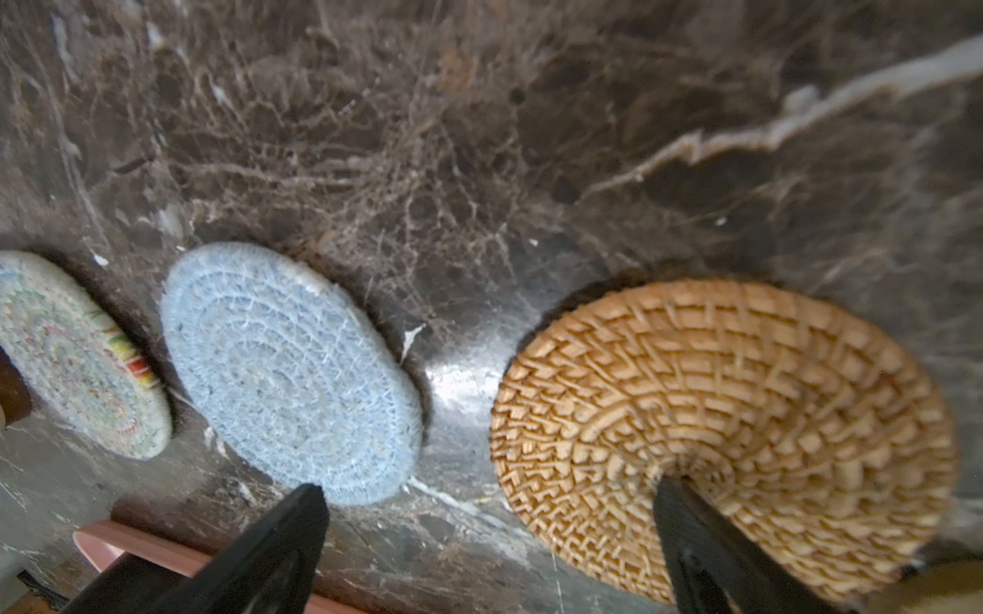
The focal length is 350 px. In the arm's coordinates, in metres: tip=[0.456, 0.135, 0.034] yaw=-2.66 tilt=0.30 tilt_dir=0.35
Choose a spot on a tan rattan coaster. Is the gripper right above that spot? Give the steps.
Tan rattan coaster: at (732, 385)
Spot straight below the gripper: (505, 459)
Gap right in the image ≈ 0.053 m
Gap up in the image ≈ 0.038 m
Image right, in the arm's axes = (cos(yaw), sin(yaw)) = (cos(-2.66), sin(-2.66)) = (-0.886, -0.463)
Image up, in the arm's axes = (-sin(yaw), cos(yaw)) = (0.463, -0.886)
Move = gap right × image right + gap up × image up = 0.053 × (-0.886, -0.463) + 0.038 × (0.463, -0.886) = (-0.029, -0.058) m
Goal = tip + move = (0.456, 0.135) + (-0.029, -0.058) = (0.427, 0.077) m
Distance to move = √((-0.029)² + (-0.058)²) = 0.065 m
Lined up (within 0.02 m)? 0.065 ≥ 0.02, so no
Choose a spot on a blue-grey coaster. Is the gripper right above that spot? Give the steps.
Blue-grey coaster: at (295, 380)
Spot straight below the gripper: (505, 459)
Gap right in the image ≈ -0.075 m
Gap up in the image ≈ 0.013 m
Image right, in the arm's axes = (cos(yaw), sin(yaw)) = (cos(-2.66), sin(-2.66)) = (-0.886, -0.463)
Image up, in the arm's axes = (-sin(yaw), cos(yaw)) = (0.463, -0.886)
Move = gap right × image right + gap up × image up = -0.075 × (-0.886, -0.463) + 0.013 × (0.463, -0.886) = (0.072, 0.023) m
Goal = tip + move = (0.456, 0.135) + (0.072, 0.023) = (0.528, 0.158) m
Distance to move = √(0.072² + 0.023²) = 0.076 m
Lined up (within 0.02 m)? 0.076 ≥ 0.02, so no
